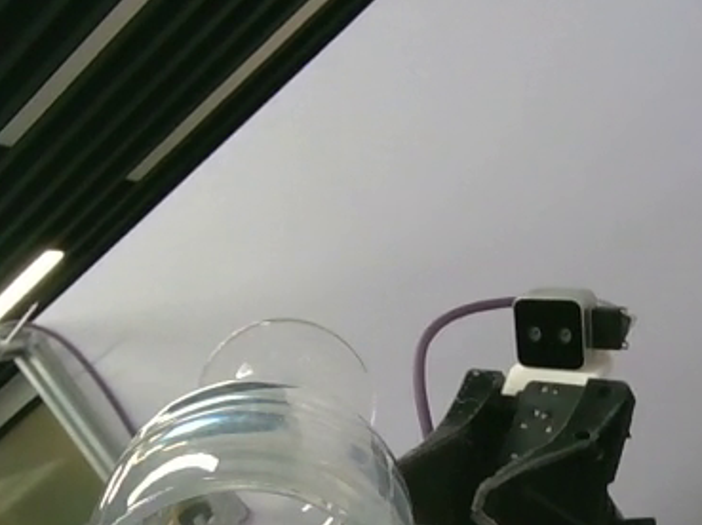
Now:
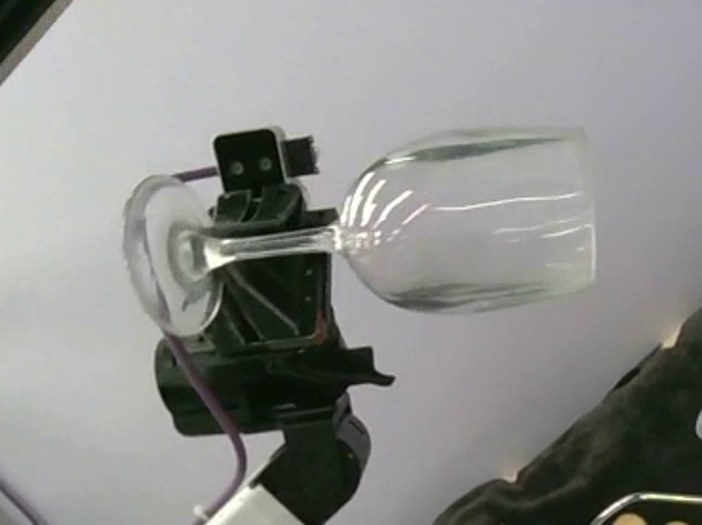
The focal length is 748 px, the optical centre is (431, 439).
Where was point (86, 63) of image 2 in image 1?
[316, 117]
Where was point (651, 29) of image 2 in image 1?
out of view
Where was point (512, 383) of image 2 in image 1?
[687, 473]
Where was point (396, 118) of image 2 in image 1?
[607, 194]
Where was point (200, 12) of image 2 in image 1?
[430, 77]
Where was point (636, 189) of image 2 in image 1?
out of view
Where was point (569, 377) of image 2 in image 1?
out of view
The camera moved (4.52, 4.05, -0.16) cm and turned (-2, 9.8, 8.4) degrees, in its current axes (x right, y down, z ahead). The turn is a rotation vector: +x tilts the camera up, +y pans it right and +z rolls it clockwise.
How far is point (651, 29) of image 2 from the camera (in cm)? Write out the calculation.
Same point in image 1: out of view, so can't triangulate
Estimated depth ≈ 73.3 cm
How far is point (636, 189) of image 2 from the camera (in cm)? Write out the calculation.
Same point in image 1: out of view, so can't triangulate
Estimated depth ≈ 77.6 cm
